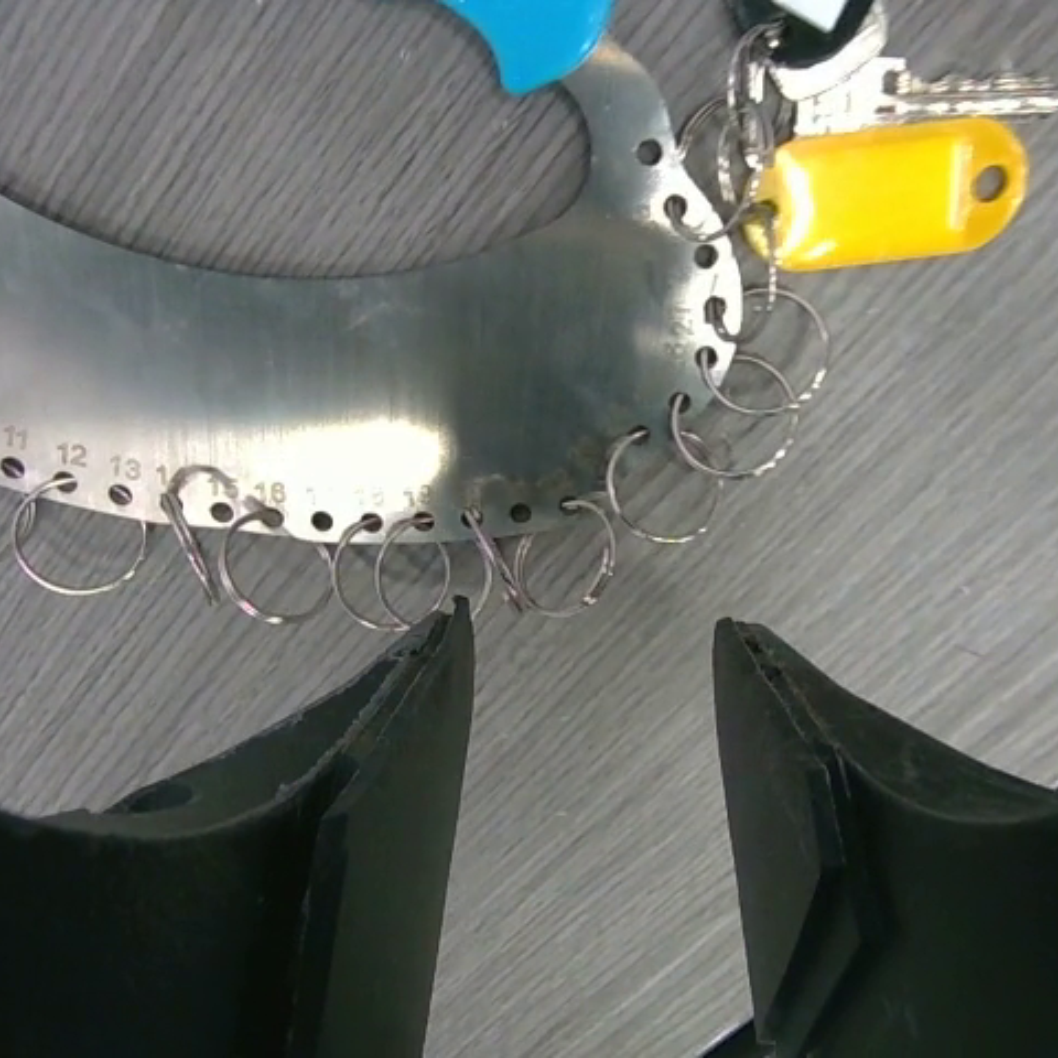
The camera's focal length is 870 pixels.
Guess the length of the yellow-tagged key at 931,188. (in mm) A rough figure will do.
43 mm
